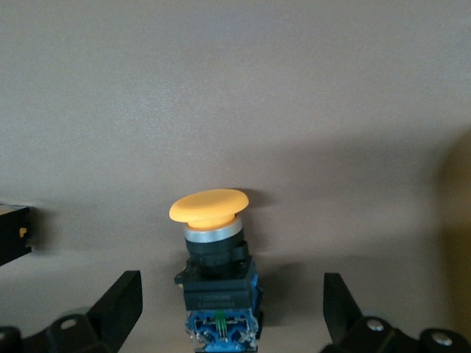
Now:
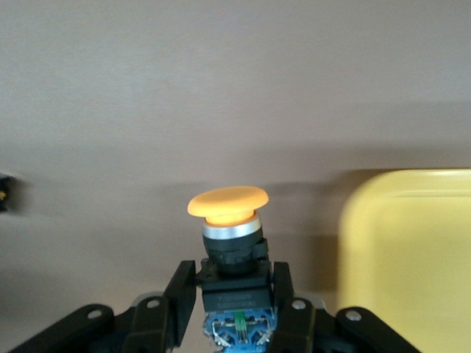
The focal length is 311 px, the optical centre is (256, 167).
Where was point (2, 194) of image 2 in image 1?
[23, 231]
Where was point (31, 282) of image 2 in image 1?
hidden
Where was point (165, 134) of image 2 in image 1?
[215, 119]
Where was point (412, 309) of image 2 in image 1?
out of view
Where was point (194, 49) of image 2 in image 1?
[238, 2]
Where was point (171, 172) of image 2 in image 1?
[229, 168]
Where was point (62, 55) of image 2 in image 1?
[75, 44]
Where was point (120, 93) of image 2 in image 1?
[152, 77]
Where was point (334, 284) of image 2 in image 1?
out of view
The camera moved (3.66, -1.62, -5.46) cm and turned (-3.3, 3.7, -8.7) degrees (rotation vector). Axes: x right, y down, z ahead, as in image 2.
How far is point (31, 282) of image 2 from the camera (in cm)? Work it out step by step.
Match in image 1: hidden, so can't triangulate
Depth by eye ≈ 24.7 cm
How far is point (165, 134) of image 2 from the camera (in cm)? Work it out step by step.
Match in image 1: (215, 119)
Lens distortion: small
Without the rotation = (215, 119) rotated by (3.3, -3.7, 8.7) degrees = (203, 93)
Shift in y = 93 − 134 = -41 px
Pixels from centre = 93 − 167 = -74 px
Depth = (focal length × move down − pixels from centre × move ahead) ÷ shift = (311 × (-1.62) − (-74) × (-5.46)) ÷ (-41) = (-503.82 − 404.04) ÷ (-41) = -907.86 ÷ (-41) = 22.1 cm
